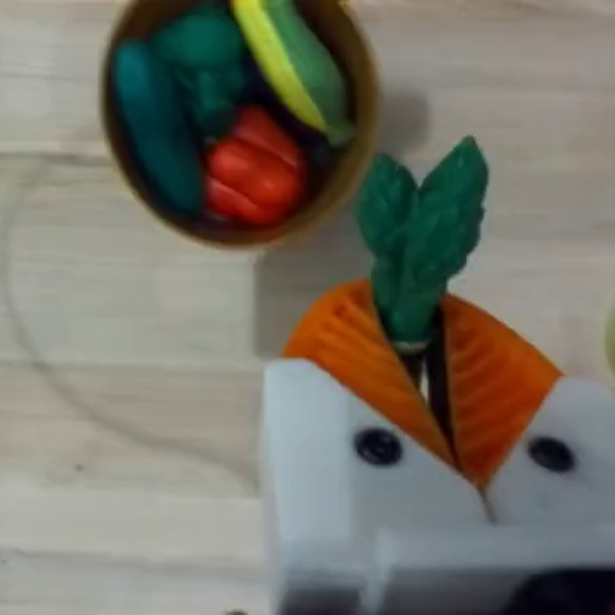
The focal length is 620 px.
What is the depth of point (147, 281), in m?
0.423
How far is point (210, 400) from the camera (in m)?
0.420
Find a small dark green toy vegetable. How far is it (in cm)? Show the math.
Position in the image: (158, 128)
Opposite edges: (127, 44), (189, 214)
Span in the image = √((189 − 127)² + (214 − 44)²) = 181 px
Physical span ≈ 9.4 cm
Distance = focal length × physical span ÷ span in the image = 620 × 9.4 ÷ 181 = 32.2 cm
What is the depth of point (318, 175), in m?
0.369
